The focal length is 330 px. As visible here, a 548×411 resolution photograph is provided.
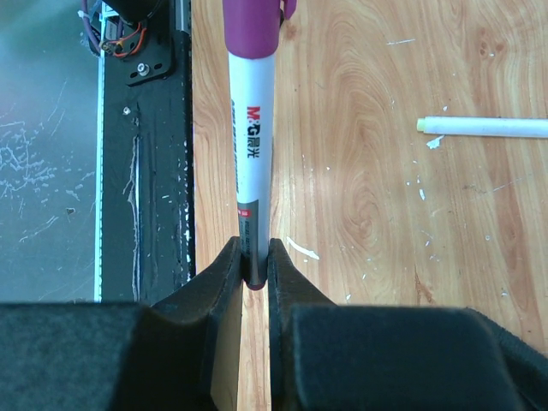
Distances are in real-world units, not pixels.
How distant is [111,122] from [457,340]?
0.434 meters

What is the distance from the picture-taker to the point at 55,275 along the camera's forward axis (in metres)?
0.400

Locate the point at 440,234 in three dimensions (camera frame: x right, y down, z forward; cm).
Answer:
(12.8, 2.3, 25.1)

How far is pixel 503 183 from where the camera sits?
240 millimetres

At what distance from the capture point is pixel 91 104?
16.37 inches

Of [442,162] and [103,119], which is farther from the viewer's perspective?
[103,119]

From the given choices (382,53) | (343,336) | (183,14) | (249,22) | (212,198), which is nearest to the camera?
(343,336)

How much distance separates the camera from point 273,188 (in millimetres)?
308

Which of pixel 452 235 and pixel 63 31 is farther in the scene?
pixel 63 31

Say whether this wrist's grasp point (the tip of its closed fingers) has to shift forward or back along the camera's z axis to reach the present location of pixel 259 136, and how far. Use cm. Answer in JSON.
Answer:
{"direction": "back", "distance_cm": 6.6}

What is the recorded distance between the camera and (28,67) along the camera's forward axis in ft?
1.570

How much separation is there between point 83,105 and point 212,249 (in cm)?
26.7

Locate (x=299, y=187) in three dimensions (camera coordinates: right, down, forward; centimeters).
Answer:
(2.5, -1.4, 29.9)

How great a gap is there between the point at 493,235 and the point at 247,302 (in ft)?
0.673

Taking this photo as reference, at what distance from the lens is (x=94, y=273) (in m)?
0.376

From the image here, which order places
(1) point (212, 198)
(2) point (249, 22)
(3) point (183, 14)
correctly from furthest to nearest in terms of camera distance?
(3) point (183, 14) → (1) point (212, 198) → (2) point (249, 22)

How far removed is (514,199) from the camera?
23.6cm

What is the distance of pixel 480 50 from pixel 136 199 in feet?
1.147

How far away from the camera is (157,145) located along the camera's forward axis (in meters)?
0.367

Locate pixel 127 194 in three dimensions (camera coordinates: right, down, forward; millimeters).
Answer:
(-162, -10, 372)

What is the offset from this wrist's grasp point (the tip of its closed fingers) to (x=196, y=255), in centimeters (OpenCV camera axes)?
(-6.8, 3.2, 18.1)

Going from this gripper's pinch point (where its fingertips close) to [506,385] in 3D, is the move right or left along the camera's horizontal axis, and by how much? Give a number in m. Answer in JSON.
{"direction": "right", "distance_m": 0.027}

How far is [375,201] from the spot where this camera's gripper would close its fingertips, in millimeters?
155

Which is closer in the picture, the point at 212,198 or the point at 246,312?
the point at 246,312

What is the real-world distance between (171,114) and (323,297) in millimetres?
330

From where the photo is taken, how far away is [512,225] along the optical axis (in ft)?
0.767

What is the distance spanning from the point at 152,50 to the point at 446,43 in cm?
30.3
